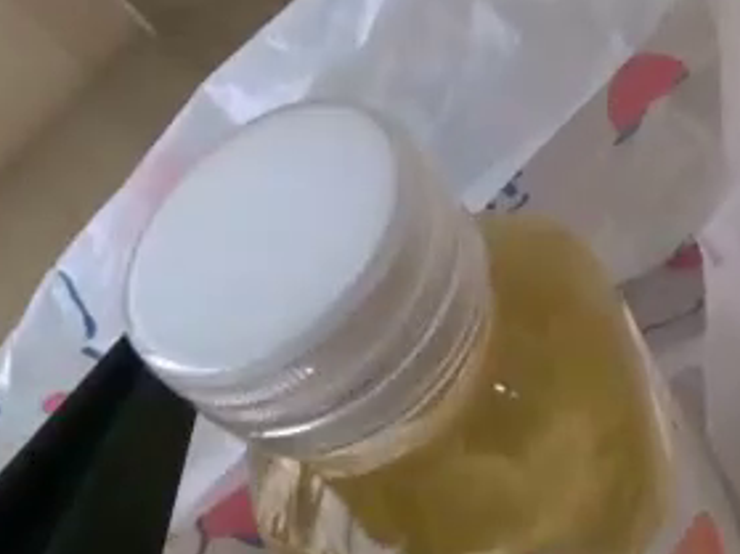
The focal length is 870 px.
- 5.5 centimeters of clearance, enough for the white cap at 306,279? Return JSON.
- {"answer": true}
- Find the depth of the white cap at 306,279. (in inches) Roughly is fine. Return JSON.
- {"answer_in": 4}
